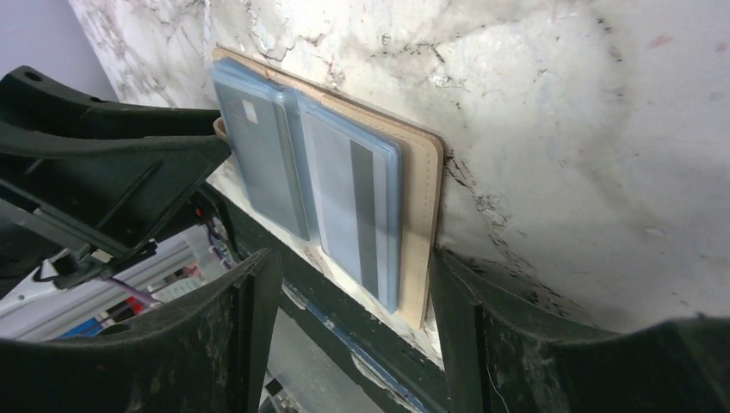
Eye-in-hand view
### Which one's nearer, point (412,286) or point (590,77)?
point (590,77)

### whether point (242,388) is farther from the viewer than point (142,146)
no

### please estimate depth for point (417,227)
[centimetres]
14.5 cm

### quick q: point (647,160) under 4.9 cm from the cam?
no

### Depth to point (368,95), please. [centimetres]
13.5 cm

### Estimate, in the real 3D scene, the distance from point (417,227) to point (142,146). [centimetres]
15.2 cm

